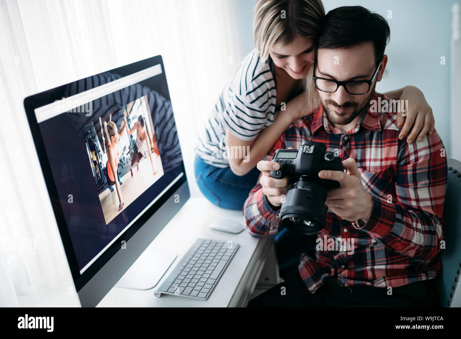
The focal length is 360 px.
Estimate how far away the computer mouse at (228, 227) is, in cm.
119.6
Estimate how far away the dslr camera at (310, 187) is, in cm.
79.8
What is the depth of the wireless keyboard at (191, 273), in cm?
98.2
